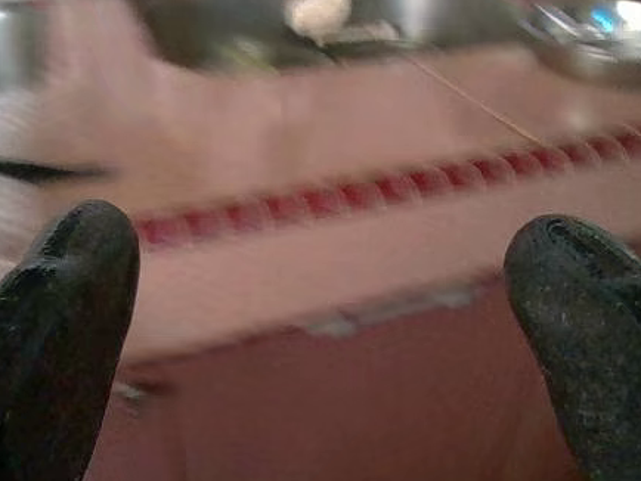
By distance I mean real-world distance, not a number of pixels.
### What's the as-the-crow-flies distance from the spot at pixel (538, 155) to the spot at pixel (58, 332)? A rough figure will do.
around 0.33 metres

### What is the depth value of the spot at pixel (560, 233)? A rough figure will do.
around 0.09 metres

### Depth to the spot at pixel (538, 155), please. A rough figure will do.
around 0.35 metres

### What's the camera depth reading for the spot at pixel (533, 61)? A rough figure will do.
around 0.47 metres

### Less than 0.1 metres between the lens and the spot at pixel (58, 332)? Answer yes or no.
yes

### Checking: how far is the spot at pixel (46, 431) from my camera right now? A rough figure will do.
around 0.07 metres

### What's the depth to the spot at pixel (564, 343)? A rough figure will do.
around 0.09 metres

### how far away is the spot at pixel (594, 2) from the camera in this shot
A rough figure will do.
around 0.47 metres

